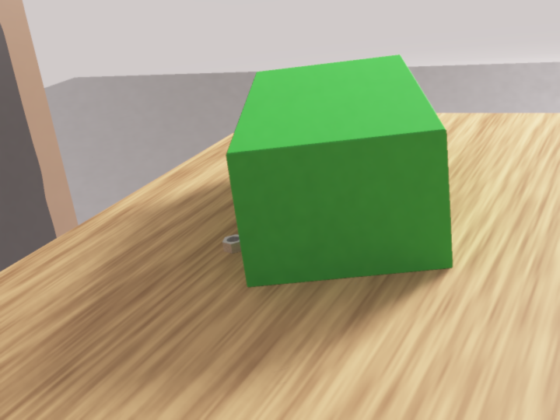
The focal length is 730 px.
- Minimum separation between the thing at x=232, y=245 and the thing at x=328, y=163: 0.006 m
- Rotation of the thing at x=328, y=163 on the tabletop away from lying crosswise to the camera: 87°
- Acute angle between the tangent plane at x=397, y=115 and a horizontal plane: 0°
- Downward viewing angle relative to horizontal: 21°
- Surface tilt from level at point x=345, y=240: 90°
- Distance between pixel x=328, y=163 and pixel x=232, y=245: 0.104 m
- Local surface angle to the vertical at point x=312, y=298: 90°
